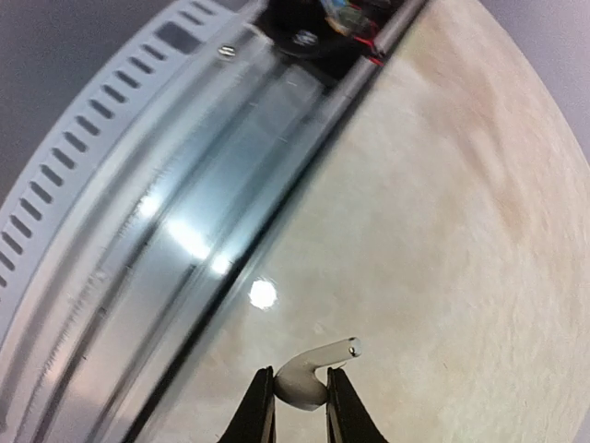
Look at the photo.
From where the picture was taken, the spot at x=24, y=194 is about 12.5 centimeters away.
The distance from the spot at x=341, y=171 to the spot at x=128, y=200 is 12.1 centimeters.
Of the spot at x=169, y=246 and the spot at x=376, y=73, the one farther from the camera is the spot at x=376, y=73.
From the viewpoint of this photo, the spot at x=167, y=401 is 14.5 centimeters away.
The distance from the camera to the spot at x=128, y=200 is 14.5 centimeters.
The image puts the spot at x=341, y=171 at a depth of 18.5 centimeters.
From the viewpoint of this photo, the spot at x=395, y=157 is 19.8 centimeters away.
